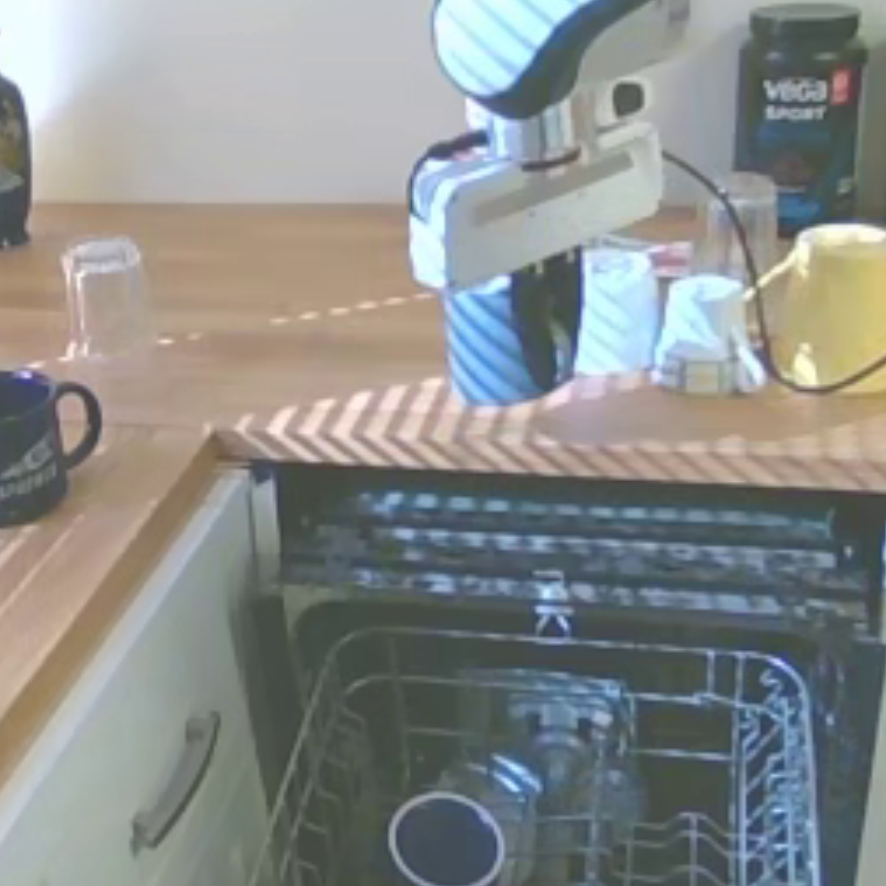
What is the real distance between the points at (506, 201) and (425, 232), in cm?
6.1
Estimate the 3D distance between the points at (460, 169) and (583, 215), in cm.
10.6
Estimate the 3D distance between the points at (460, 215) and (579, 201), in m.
0.100
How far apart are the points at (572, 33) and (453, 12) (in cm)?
7.2
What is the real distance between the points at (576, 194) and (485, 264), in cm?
8.5
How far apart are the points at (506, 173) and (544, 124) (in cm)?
4.1
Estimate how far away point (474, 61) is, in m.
0.755
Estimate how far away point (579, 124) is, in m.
0.890
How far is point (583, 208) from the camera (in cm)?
94.4
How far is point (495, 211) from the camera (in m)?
0.909
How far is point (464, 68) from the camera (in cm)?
76.4
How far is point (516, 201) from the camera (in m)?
0.916
